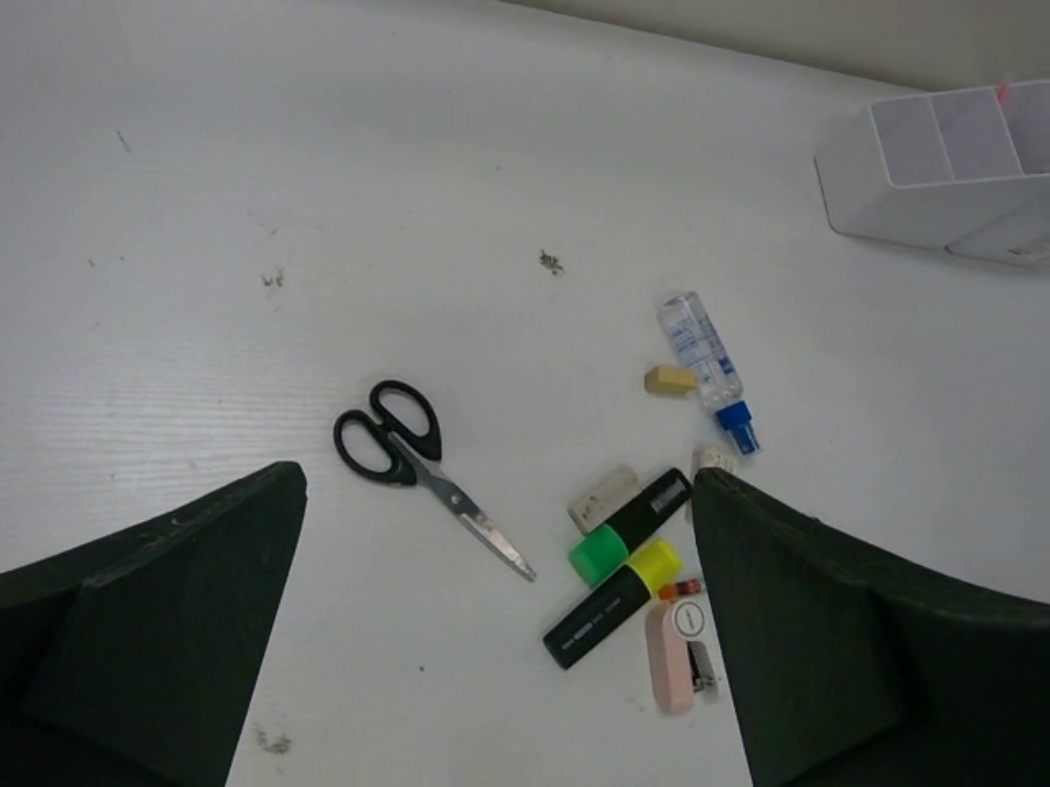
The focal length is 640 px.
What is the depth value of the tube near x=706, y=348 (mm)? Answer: I'd estimate 475 mm.
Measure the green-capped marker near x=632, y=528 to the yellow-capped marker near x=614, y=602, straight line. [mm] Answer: Approximately 49 mm.
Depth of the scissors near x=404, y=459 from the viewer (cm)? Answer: Somewhere near 39.6 cm.
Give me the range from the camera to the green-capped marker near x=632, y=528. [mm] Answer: Roughly 421 mm from the viewpoint.
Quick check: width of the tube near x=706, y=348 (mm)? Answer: 30 mm wide.
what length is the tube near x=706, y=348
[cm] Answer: 13.0 cm end to end.
